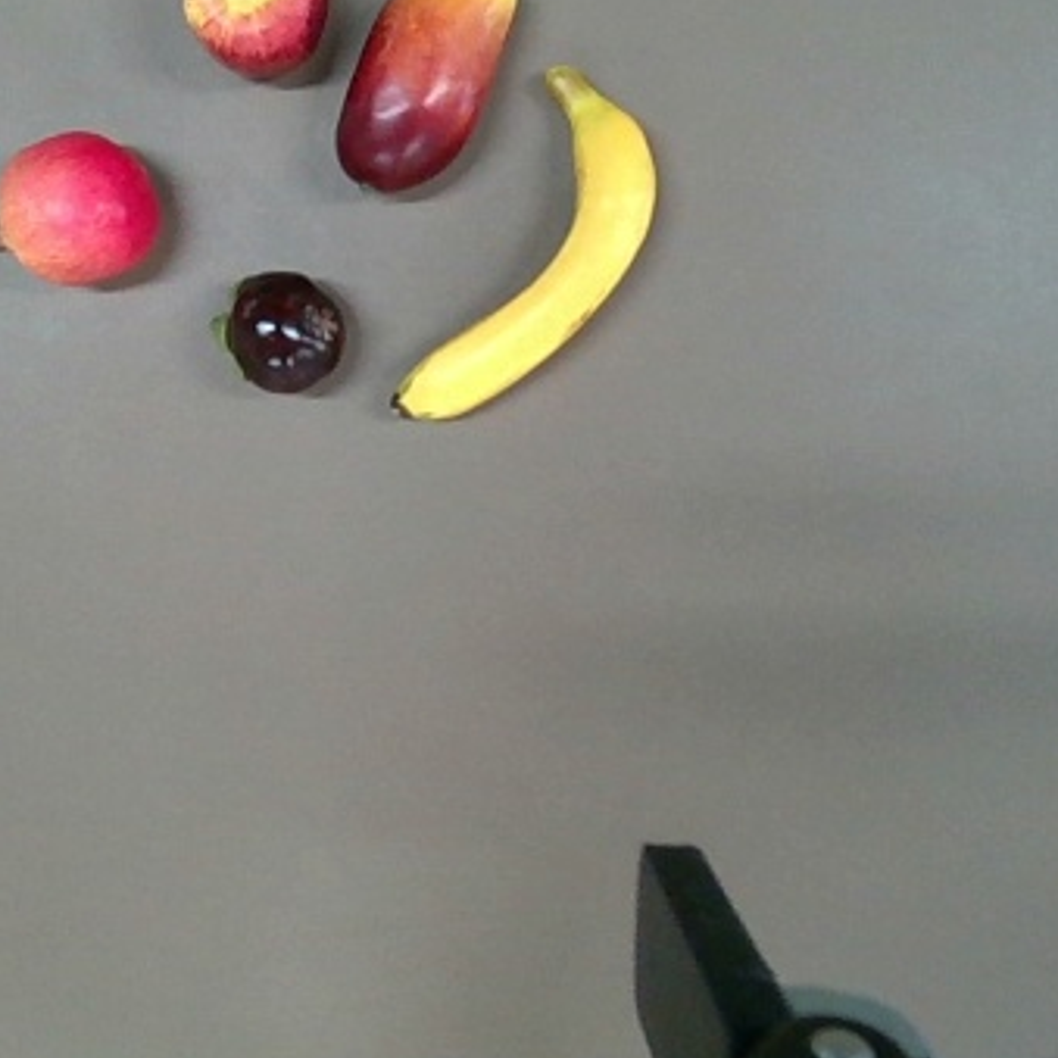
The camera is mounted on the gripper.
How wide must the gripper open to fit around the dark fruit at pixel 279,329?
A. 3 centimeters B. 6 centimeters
B. 6 centimeters

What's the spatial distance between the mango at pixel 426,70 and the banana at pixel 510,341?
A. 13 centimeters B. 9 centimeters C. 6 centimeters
A. 13 centimeters

